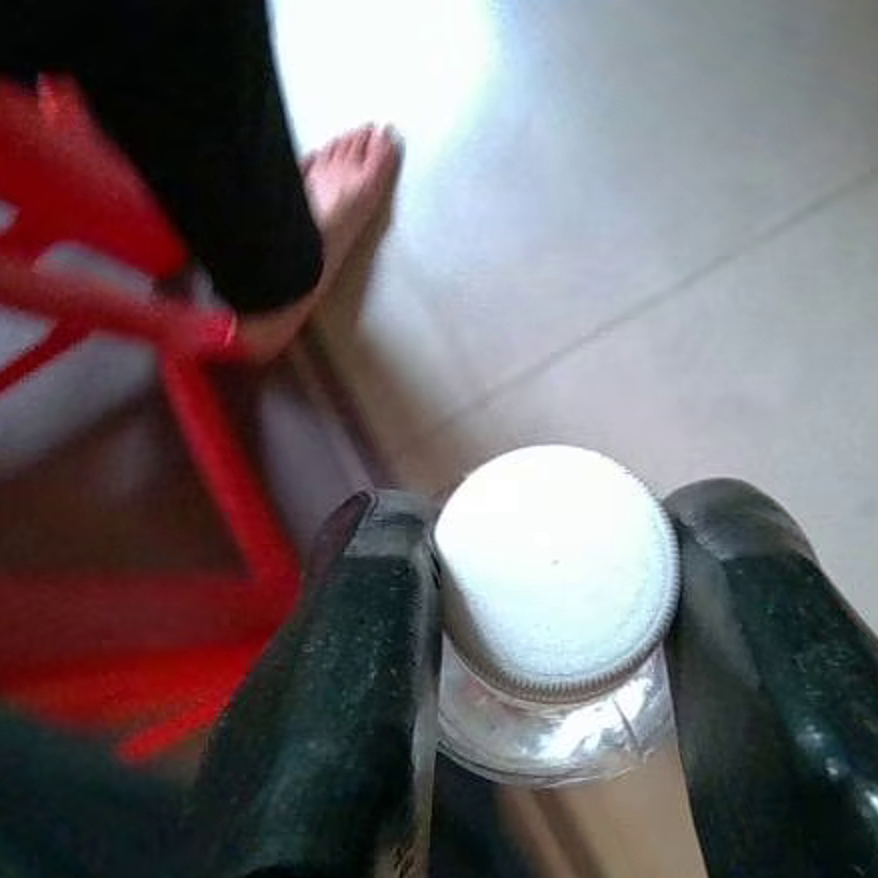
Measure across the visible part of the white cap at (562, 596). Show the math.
Real span ≈ 2.8 cm
Opposite edges: (541, 446), (577, 697)
Span in the image = √((577 - 541)² + (697 - 446)²) = 254 px
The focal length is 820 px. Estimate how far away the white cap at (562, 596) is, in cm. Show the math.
Distance = focal length · real span / span in the image = 820 · 2.8 / 254 = 9.0 cm
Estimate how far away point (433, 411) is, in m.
0.716
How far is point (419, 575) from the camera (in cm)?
7.8
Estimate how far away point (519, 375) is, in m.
0.704
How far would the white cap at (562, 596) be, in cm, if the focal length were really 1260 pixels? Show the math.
Distance = focal length · real span / span in the image = 1260 · 2.8 / 254 = 13.9 cm
